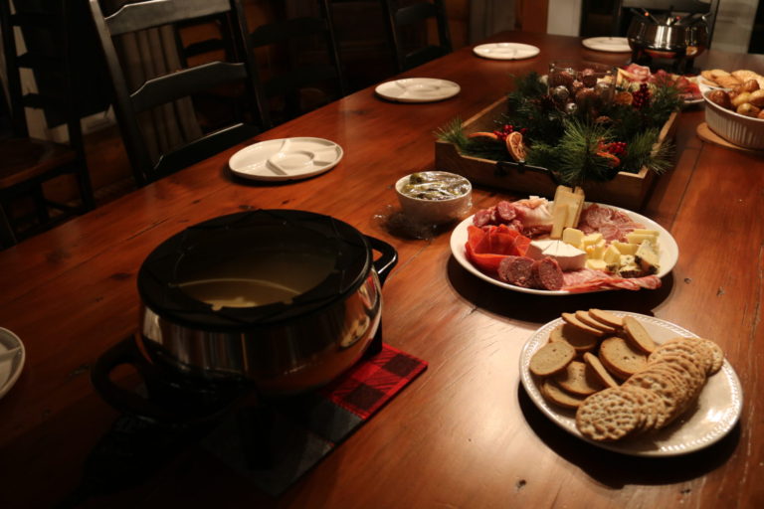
- camera range to the white dinner plate near <648, 224> (cm): 117.9
- the charcuterie platter near <566, 254> or the stainless steel pot near <249, 314> farther away: charcuterie platter
- distance the stainless steel pot near <249, 314> to the wooden serving tray near <542, 177> (cm): 61.3
- the charcuterie platter near <566, 254> → the white dinner plate near <648, 224> length (cm): 17.3
- the wooden serving tray near <542, 177> vs the spot at pixel <726, 281> nearer: spot at pixel <726, 281>
- camera depth of the pot lid near <253, 269> (cm): 86.6
